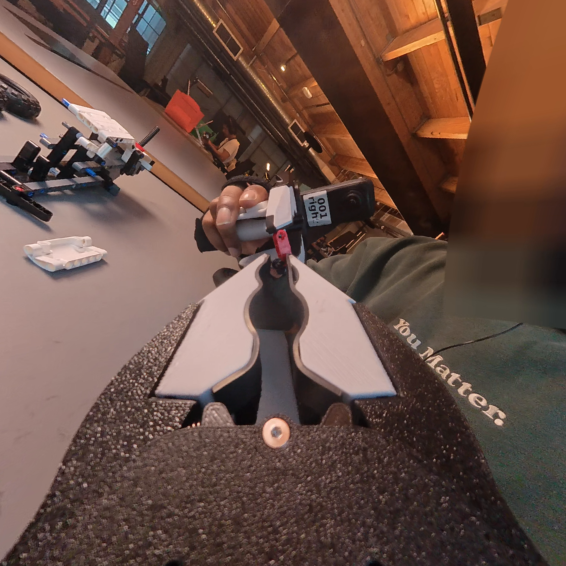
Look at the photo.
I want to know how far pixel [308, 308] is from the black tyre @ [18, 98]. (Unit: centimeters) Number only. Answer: 47.0
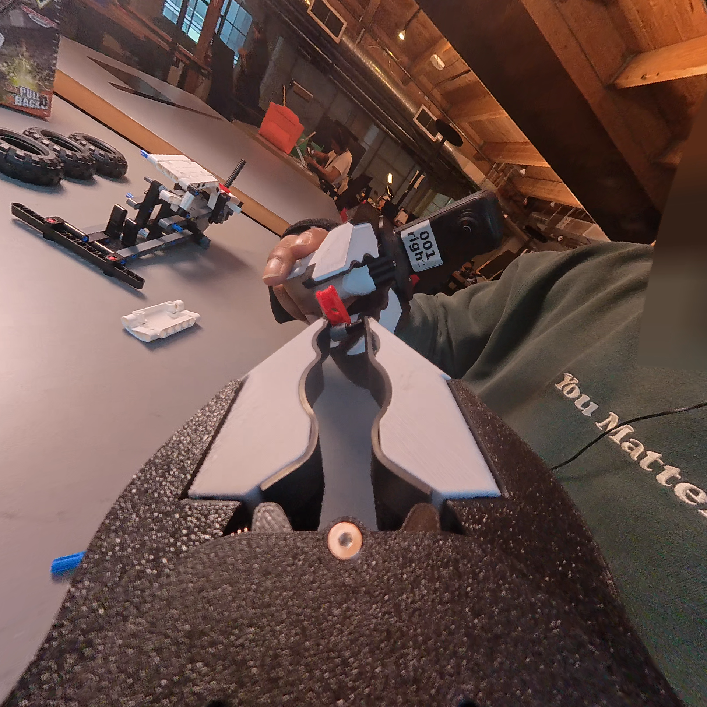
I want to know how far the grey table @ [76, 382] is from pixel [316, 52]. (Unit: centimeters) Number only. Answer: 676.3
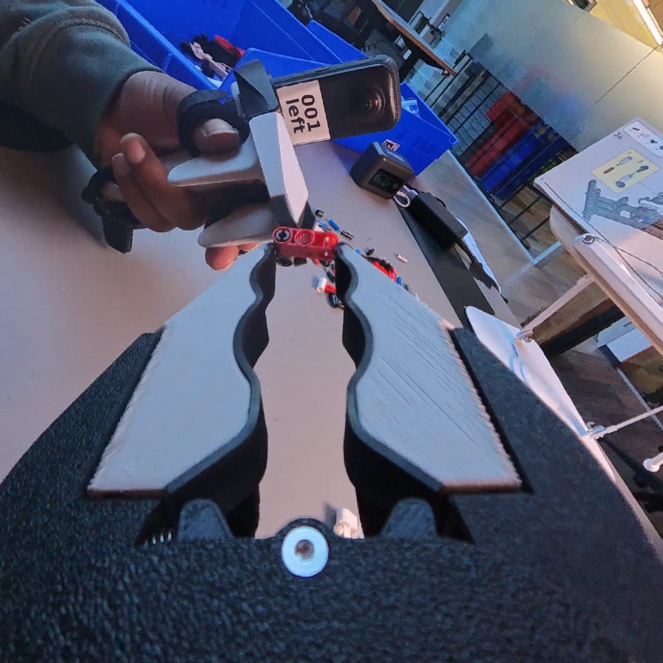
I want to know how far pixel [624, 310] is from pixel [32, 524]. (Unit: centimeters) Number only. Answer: 50.7
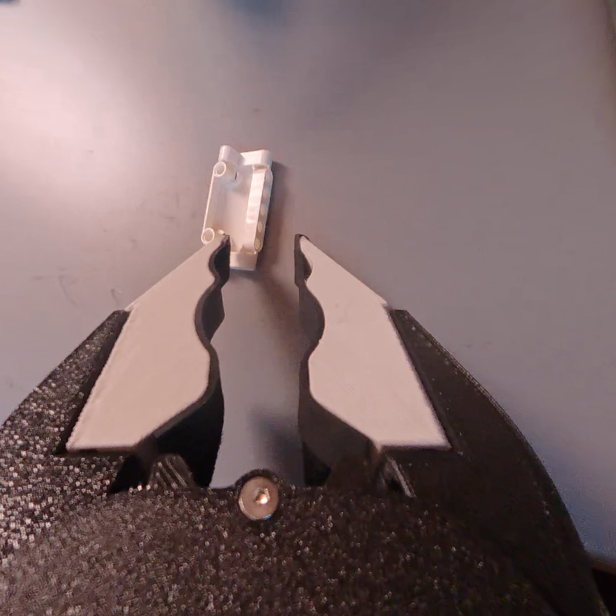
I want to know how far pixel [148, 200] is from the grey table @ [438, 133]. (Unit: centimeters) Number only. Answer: 14.2
